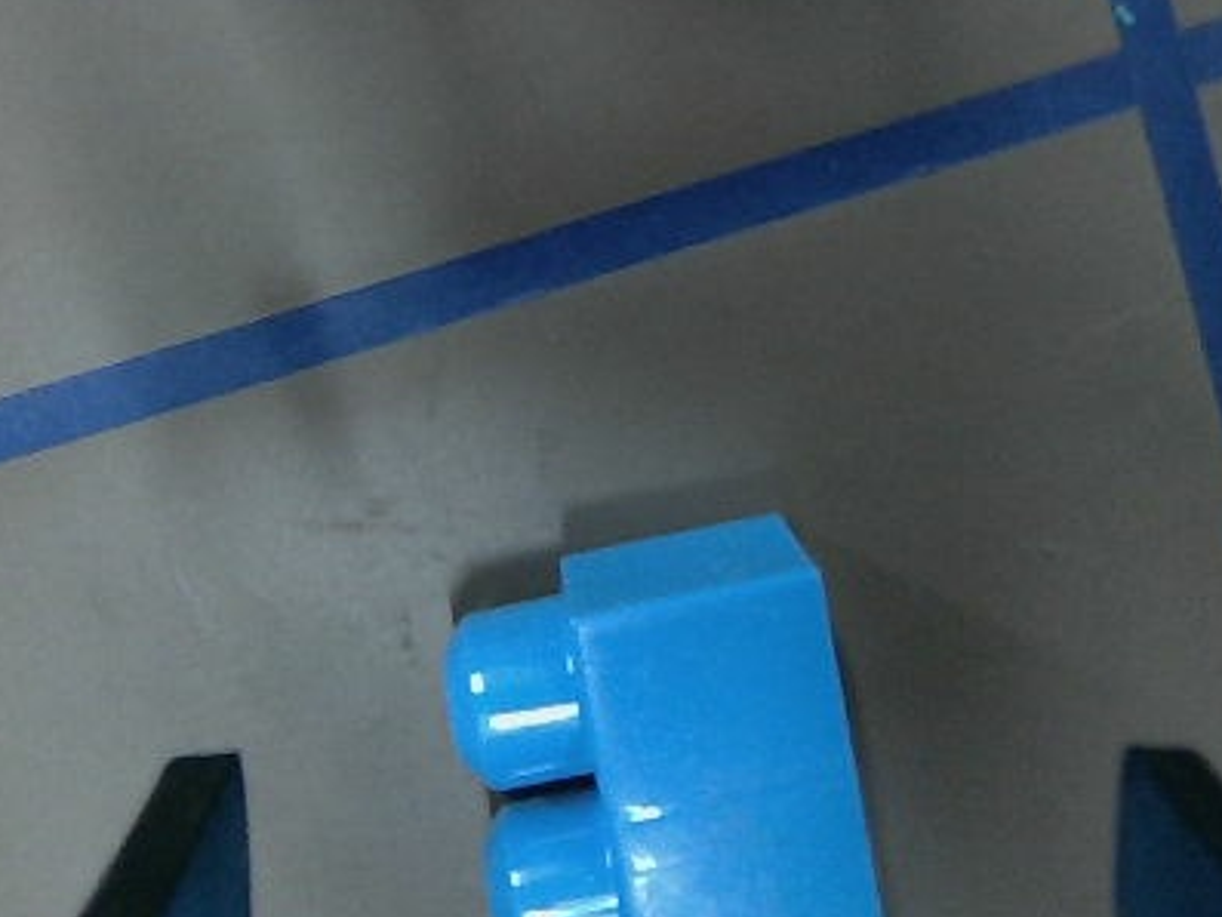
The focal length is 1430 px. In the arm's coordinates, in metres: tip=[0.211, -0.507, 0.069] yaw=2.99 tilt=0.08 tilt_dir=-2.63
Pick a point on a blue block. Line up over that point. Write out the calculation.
Blue block: pixel (687, 853)
Going straight down, the gripper lands at: (645, 635)
Offset right in the image ≈ 0.006 m
Offset up in the image ≈ -0.032 m
Image right, in the arm's axes = (cos(yaw), sin(yaw)) = (cos(2.99), sin(2.99)) = (-0.989, 0.151)
Image up, in the arm's axes = (-sin(yaw), cos(yaw)) = (-0.151, -0.989)
Move = offset right × image right + offset up × image up = 0.006 × (-0.989, 0.151) + (-0.032) × (-0.151, -0.989) = (-0.001, 0.033) m
Goal = tip + move = (0.211, -0.507) + (-0.001, 0.033) = (0.210, -0.474) m
Length of the move = √((-0.001)² + 0.033²) = 0.033 m
Lined up to begin with (within 0.02 m)? 0.033 ≥ 0.02, so no
